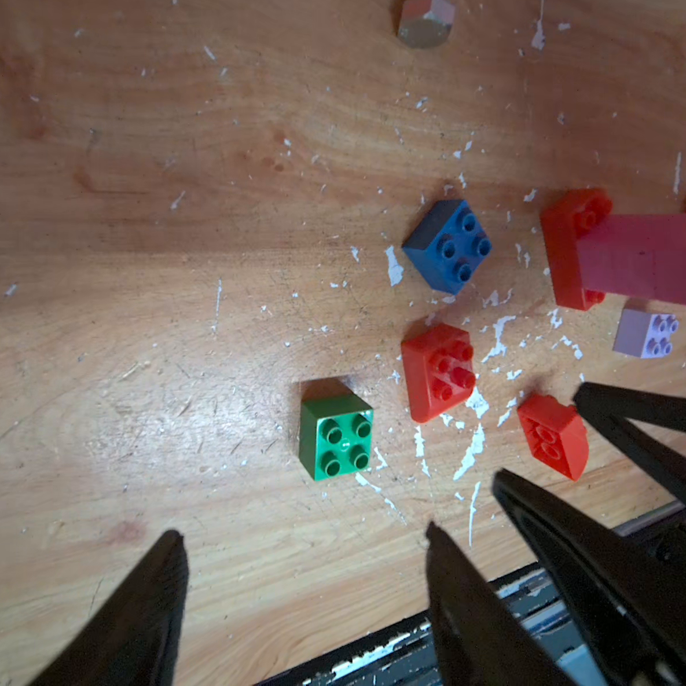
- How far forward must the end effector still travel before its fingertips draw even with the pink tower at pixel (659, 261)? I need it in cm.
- The along-axis distance from the fingertips to the pink tower at pixel (659, 261) works out to 12.7 centimeters.
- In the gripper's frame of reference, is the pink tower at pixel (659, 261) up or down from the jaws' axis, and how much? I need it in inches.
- For the arm to point straight at the pink tower at pixel (659, 261), its up/down shift in gripper coordinates is 1.1 inches up.
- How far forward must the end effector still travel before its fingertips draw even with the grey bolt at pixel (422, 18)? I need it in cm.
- The along-axis distance from the fingertips to the grey bolt at pixel (422, 18) works out to 13.4 centimeters.
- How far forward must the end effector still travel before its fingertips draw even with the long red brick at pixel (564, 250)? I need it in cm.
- The along-axis distance from the fingertips to the long red brick at pixel (564, 250) works out to 17.0 centimeters.
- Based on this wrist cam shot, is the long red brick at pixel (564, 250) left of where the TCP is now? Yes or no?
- no
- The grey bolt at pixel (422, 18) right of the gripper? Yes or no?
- yes
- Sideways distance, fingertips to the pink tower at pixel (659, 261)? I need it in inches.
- The side offset from the fingertips to the pink tower at pixel (659, 261) works out to 7.2 inches right.
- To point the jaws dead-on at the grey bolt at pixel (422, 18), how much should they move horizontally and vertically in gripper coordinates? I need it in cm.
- To line the gripper up with the grey bolt at pixel (422, 18) in its own frame, it should move 5.1 centimeters right and 12.2 centimeters up.
